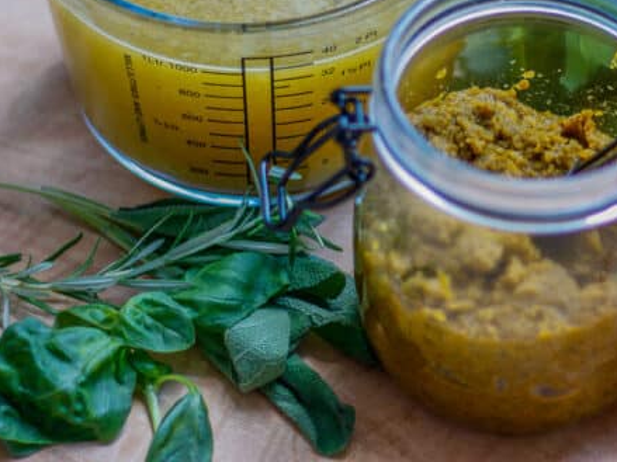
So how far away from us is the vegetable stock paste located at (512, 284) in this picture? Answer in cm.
51.9 centimetres
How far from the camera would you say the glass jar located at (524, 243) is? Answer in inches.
20.5 inches
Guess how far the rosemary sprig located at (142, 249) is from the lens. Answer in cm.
60.6 centimetres
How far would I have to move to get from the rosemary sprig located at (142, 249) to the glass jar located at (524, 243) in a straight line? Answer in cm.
14.9 centimetres
